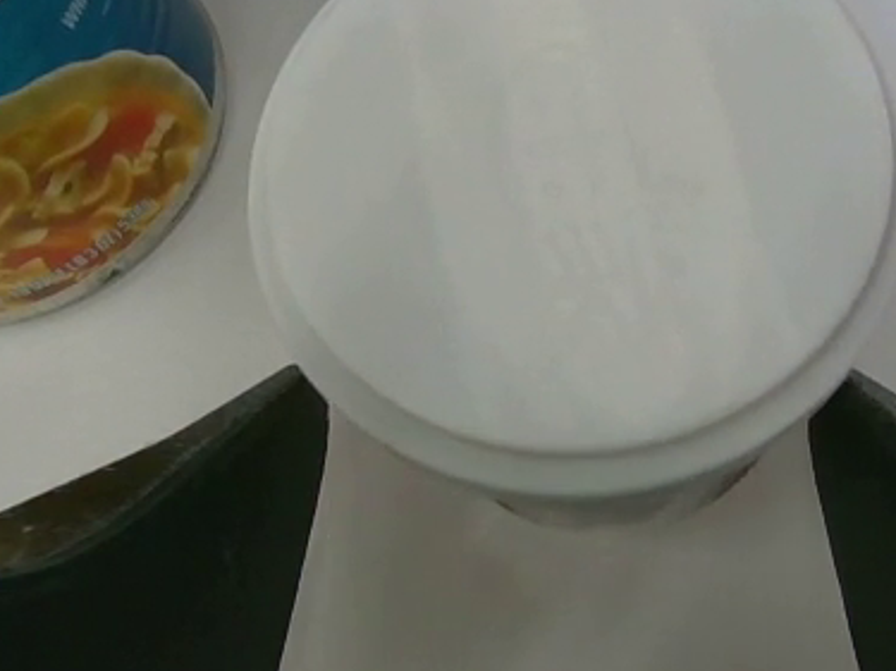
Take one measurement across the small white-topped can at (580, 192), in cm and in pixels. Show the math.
Actual size ≈ 6.3 cm
Edge pixels: (289, 55), (868, 328)
Size in pixels = √((868 − 289)² + (328 − 55)²) = 640 px
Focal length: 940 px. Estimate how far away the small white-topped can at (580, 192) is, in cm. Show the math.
Distance = focal length × actual size ÷ size in pixels = 940 × 6.3 ÷ 640 = 9.3 cm
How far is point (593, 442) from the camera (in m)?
0.08
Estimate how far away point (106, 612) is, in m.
0.08
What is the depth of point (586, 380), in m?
0.08
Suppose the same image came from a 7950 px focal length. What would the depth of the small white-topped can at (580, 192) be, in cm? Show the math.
Distance = focal length × actual size ÷ size in pixels = 7950 × 6.3 ÷ 640 = 78.3 cm
